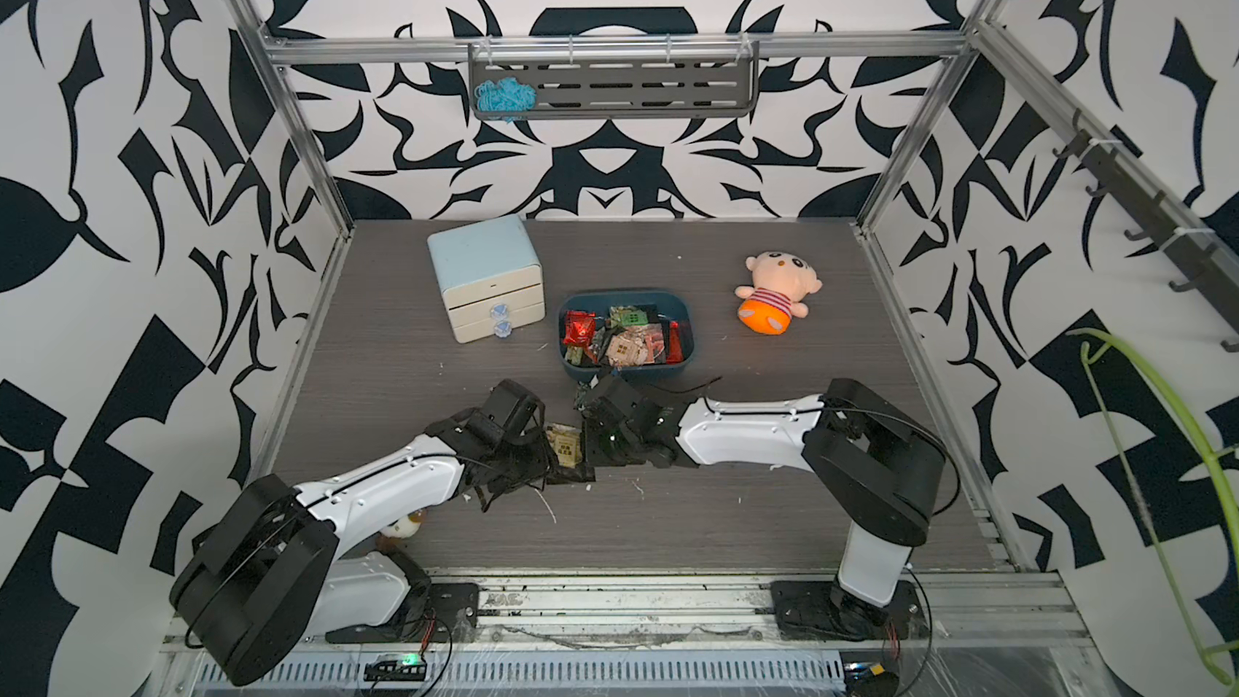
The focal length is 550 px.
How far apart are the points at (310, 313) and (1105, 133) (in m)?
1.322
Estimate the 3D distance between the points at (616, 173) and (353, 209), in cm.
59.5
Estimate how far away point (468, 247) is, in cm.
97.1
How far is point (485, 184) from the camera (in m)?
1.194
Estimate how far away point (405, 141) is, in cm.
111.1
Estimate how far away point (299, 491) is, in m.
0.471
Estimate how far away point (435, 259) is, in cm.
95.3
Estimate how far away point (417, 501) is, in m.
0.557
